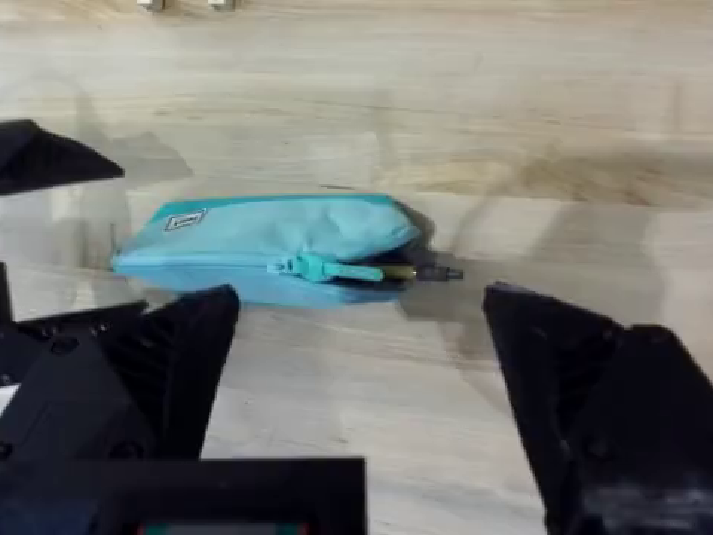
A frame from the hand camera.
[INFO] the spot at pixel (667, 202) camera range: 0.380m
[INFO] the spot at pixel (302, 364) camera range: 0.462m
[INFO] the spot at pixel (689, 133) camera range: 0.374m
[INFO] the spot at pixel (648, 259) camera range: 0.386m
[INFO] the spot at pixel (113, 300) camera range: 0.507m
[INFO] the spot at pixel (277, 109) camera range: 0.452m
